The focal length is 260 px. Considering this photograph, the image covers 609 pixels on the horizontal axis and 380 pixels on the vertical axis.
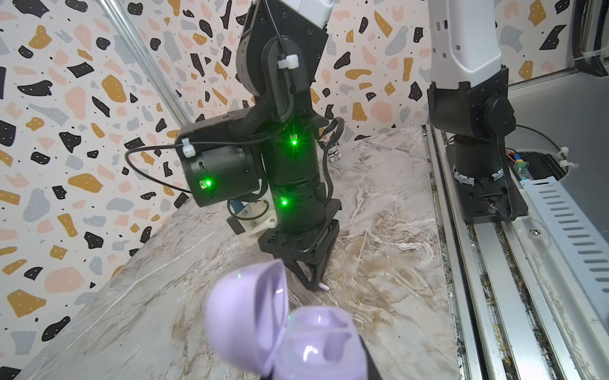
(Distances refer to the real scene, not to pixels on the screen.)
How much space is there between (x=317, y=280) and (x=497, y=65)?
0.311m

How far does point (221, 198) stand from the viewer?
0.785 ft

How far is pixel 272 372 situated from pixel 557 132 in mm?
549

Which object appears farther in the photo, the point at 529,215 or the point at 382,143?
the point at 382,143

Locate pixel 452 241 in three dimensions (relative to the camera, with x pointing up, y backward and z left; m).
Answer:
(-0.064, -0.324, -0.195)

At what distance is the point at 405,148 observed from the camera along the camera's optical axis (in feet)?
1.808

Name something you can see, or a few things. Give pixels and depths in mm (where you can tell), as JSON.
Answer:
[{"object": "metal rail", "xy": [483, 282], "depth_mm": 267}, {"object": "lavender charging case", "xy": [315, 361]}]

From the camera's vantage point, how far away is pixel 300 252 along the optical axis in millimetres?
262

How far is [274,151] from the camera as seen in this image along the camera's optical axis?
0.244 meters

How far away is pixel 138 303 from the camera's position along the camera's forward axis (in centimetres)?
48.7

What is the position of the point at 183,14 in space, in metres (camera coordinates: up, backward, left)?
(0.434, -0.733, 0.320)

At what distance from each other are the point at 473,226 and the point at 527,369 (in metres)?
0.168

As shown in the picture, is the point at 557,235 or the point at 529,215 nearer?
the point at 557,235

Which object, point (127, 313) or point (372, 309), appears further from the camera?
point (127, 313)

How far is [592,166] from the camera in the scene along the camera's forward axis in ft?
1.056

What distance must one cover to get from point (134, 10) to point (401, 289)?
932 mm

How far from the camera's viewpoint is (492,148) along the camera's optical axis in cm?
34.0

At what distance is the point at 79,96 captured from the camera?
25.74 inches
